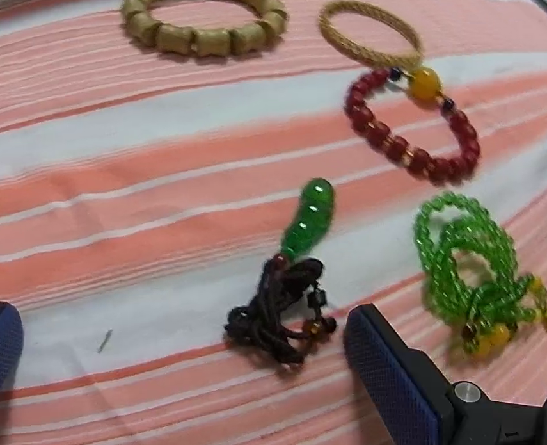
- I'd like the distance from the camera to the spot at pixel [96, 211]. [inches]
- Around 5 in.
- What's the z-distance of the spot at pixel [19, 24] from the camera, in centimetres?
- Its depth is about 17 cm.
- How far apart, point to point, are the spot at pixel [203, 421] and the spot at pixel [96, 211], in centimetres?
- Roughly 8 cm.
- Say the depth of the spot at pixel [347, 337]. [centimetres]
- About 12 cm from the camera.
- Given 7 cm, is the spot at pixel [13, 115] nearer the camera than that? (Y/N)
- N.
